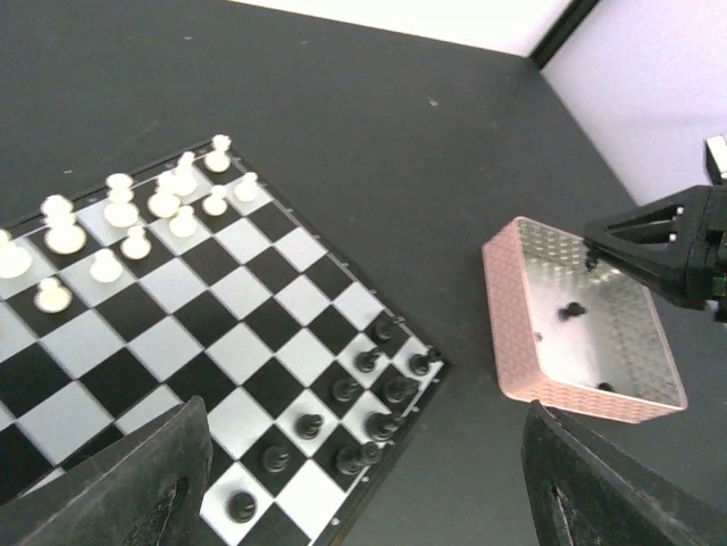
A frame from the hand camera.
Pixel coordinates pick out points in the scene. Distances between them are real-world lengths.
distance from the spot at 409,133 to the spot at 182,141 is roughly 0.257 meters
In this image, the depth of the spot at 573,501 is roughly 0.074 meters.
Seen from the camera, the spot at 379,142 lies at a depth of 0.489 meters.
